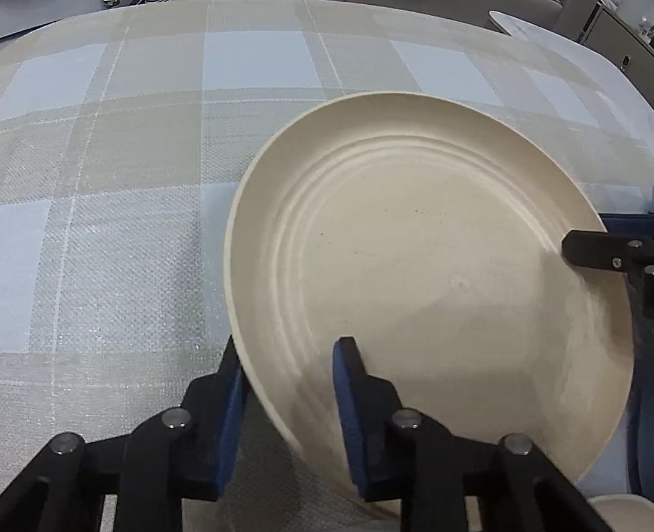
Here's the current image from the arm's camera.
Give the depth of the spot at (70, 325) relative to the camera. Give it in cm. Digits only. 13.3
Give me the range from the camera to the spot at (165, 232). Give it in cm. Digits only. 16.4
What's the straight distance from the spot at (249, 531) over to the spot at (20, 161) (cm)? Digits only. 23.6
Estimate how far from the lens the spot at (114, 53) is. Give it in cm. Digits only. 22.5
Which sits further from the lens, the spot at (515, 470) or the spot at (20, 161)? spot at (20, 161)
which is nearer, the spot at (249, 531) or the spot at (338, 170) spot at (249, 531)
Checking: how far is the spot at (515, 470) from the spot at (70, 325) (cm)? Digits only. 16.7
